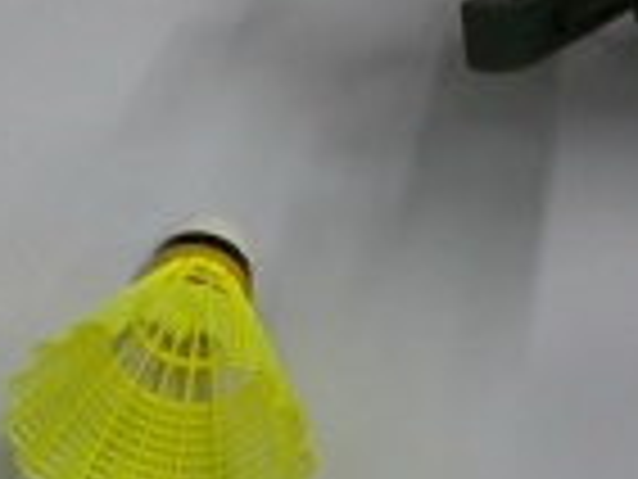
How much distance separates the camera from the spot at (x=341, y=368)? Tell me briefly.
Measured from the camera, the spot at (x=341, y=368) is 26.3 centimetres away.
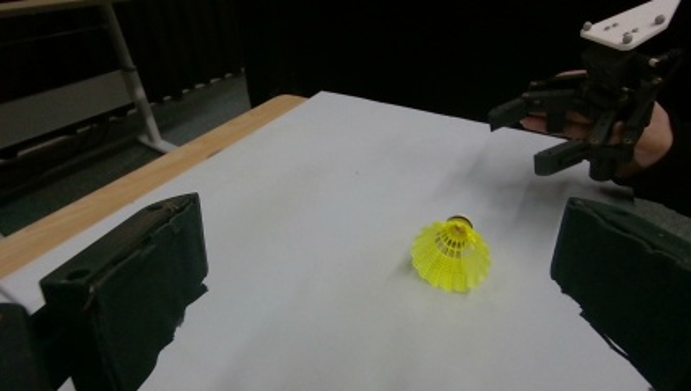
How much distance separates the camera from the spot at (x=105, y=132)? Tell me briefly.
Measured from the camera, the spot at (x=105, y=132) is 195.5 centimetres away.
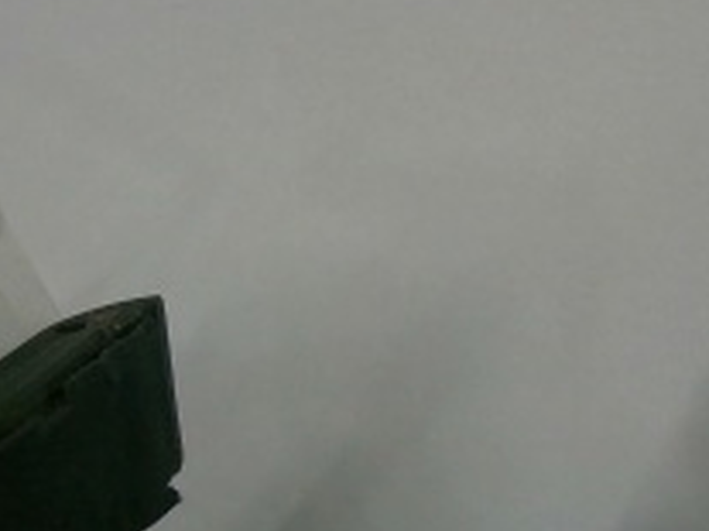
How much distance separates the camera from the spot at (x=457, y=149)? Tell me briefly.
Measured from the camera, the spot at (x=457, y=149) is 16.6 centimetres away.
